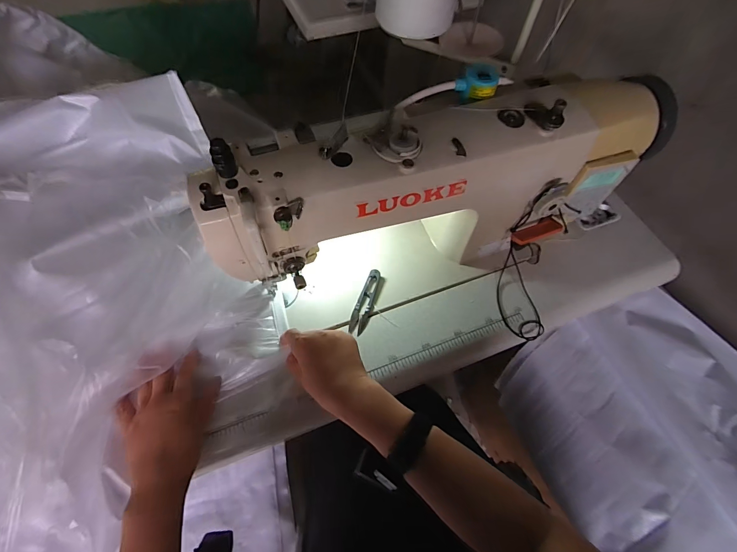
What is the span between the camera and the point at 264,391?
45.5 centimetres

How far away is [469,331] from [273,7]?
7.152 feet

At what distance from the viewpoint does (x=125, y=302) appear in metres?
0.406

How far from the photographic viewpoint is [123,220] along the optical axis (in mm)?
408

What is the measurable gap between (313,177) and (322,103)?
1.538 meters

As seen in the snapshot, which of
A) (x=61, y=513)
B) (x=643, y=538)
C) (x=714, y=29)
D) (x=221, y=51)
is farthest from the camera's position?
(x=221, y=51)

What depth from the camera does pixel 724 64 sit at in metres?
0.668

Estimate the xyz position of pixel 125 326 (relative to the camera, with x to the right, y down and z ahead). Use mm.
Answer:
(-276, 57, 407)

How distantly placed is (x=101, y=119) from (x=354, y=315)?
0.415m

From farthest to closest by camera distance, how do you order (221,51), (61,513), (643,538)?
(221,51) → (643,538) → (61,513)

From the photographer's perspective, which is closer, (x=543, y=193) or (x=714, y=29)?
(x=543, y=193)

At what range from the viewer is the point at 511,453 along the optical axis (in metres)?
1.041

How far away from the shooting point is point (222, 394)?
458 mm

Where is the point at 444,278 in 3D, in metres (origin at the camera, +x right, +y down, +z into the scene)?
(0.116, 0.005, 0.548)

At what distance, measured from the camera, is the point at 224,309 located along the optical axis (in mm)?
487

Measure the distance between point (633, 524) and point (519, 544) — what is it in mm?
456

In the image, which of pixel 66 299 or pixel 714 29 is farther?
pixel 714 29

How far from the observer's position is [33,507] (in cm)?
30.8

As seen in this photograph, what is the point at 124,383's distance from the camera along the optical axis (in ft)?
1.349

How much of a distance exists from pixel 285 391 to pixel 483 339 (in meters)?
0.283

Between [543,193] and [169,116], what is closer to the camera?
[543,193]

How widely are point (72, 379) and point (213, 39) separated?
2.506 metres

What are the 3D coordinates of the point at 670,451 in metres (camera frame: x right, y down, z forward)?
(0.526, 0.306, 0.624)
